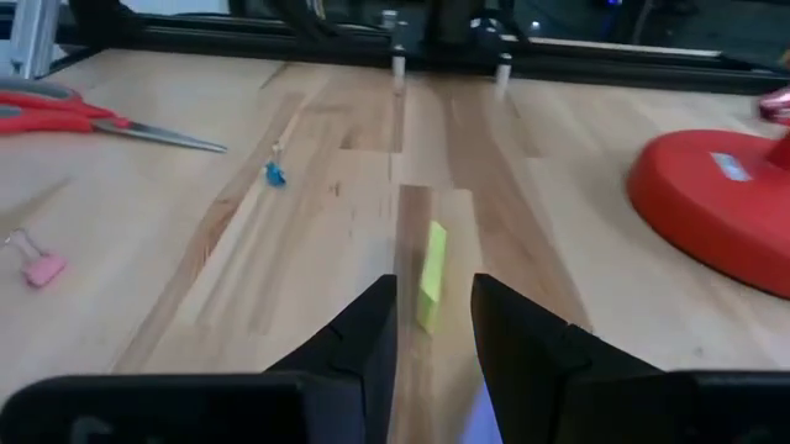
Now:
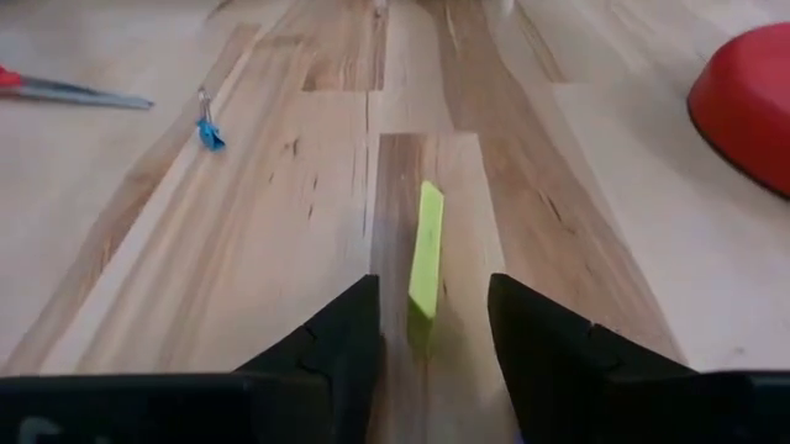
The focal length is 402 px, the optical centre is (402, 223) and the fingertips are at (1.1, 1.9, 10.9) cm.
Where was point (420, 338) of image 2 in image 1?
[425, 317]
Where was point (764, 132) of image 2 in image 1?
[669, 206]
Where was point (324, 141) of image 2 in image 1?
[358, 186]
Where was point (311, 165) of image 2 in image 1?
[349, 203]
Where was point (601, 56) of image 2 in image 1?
[566, 140]
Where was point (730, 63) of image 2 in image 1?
[651, 156]
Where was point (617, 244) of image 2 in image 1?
[564, 273]
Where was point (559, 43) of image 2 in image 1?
[536, 128]
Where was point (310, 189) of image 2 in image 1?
[349, 219]
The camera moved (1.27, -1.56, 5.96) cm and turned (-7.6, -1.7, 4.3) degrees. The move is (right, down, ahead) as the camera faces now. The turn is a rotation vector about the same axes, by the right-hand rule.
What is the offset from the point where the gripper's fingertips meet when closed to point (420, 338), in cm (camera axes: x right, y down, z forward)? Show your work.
In image 1: (425, 317)
Lens distortion: small
Corrected for the turn = (425, 317) rotated by (7.6, 1.7, -4.3) degrees = (441, 260)
Shift in y = 260 - 338 = -78 px
Pixels from centre = 260 - 223 = 37 px
Depth = (focal length × move down - pixels from centre × move ahead) / shift = (402 × (-1.56) - 37 × 5.96) / (-78) = (-627.12 - 220.52) / (-78) = -847.64 / (-78) = 10.9 cm
Right of the camera = (x - centre x) × depth / focal length = (420 - 402) × 10.9 / 402 = 0.5 cm
Down from the camera = (y - centre y) × depth / focal length = (338 - 223) × 10.9 / 402 = 3.1 cm
Offset = (right, down, depth) - fingertips = (0.5, 3.1, 10.9) - (1.1, 1.9, 10.9) = (-0.6, 1.2, 0.0) cm
Between the fingers? maybe
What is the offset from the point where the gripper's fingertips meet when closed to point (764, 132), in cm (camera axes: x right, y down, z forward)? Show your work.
In image 1: (669, 206)
Lens distortion: small
Corrected for the turn = (669, 206) rotated by (7.6, 1.7, -4.3) degrees = (687, 130)
Shift in x = 687 - 764 = -77 px
Pixels from centre = 687 - 402 = 285 px
Depth = (focal length × move right - pixels from centre × move ahead) / shift = (402 × 1.27 - 285 × 5.96) / (-77) = (510.54 - 1698.6) / (-77) = -1188.06 / (-77) = 15.4 cm
Right of the camera ≈ 14.1 cm
Down from the camera ≈ -3.6 cm
Offset = (right, down, depth) - fingertips = (14.1, -3.6, 15.4) - (1.1, 1.9, 10.9) = (13.0, -5.5, 4.5) cm
Between the fingers? no
